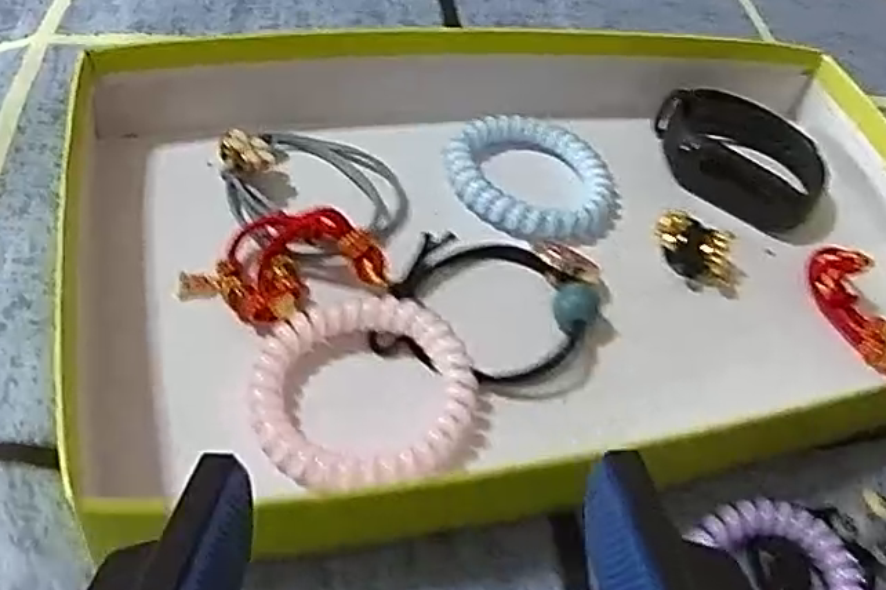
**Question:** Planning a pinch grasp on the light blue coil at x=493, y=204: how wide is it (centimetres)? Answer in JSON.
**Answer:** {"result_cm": 5.5}

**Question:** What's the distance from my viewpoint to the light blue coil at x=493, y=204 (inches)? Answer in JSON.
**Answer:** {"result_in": 9.9}

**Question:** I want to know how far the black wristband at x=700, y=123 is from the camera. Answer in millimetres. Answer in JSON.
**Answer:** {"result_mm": 296}

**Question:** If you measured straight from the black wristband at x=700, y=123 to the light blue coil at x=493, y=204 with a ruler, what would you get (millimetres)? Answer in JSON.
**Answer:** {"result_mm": 99}

